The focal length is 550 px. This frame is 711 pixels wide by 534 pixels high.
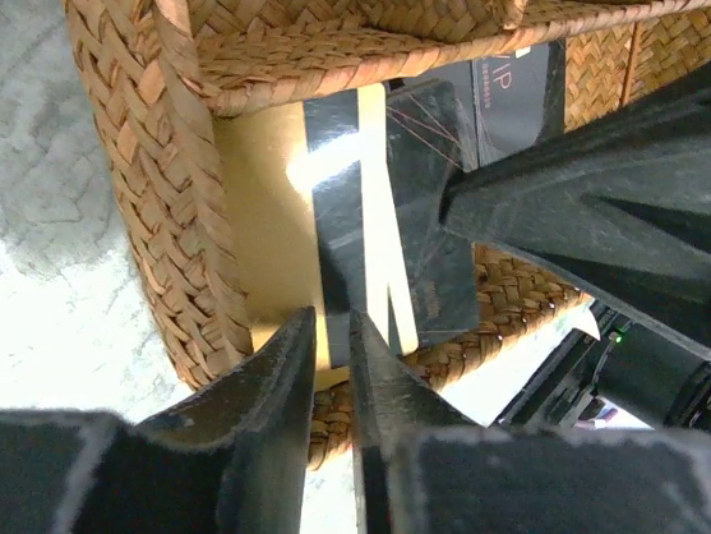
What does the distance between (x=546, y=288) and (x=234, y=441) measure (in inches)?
6.84

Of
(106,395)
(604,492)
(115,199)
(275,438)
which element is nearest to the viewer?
(604,492)

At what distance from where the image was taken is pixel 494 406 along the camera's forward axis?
348 millimetres

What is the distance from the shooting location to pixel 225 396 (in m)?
0.087

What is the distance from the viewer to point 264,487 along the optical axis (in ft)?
0.242

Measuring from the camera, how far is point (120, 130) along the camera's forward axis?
11.2 cm

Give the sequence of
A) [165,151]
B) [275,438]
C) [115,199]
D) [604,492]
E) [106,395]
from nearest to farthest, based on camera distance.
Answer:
[604,492] < [275,438] < [165,151] < [115,199] < [106,395]

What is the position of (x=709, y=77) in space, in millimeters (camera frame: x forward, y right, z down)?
(122, 80, -43)

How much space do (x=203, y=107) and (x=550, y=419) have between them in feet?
1.196

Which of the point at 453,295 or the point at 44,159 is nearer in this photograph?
the point at 44,159

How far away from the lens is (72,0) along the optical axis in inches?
4.19

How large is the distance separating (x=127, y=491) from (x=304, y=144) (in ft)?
0.322

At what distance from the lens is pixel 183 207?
0.108m

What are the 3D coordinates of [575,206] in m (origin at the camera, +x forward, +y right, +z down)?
(0.135, 0.054, -0.015)

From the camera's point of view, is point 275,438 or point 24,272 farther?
point 24,272

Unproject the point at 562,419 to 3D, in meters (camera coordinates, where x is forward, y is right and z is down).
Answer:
(0.386, 0.144, 0.106)

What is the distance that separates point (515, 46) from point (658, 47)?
0.592ft

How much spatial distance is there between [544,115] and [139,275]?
0.603ft

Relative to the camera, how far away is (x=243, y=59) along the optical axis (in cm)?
12.3

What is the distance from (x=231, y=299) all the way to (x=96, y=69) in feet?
0.176

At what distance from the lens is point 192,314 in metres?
0.131

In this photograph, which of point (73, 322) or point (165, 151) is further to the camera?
point (73, 322)

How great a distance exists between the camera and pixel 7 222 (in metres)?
0.135
